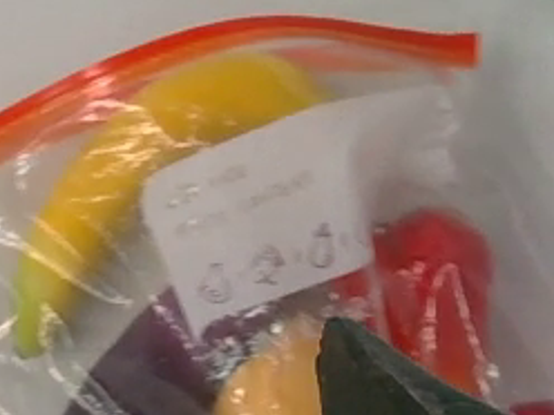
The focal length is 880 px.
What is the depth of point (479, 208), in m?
0.356
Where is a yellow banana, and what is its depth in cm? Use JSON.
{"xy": [215, 97], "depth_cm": 30.9}
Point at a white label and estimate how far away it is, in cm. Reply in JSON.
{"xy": [260, 217], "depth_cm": 27.3}
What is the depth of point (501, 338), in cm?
34.2
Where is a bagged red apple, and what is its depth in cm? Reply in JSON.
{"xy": [407, 213], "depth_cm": 29.3}
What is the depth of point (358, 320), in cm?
27.5
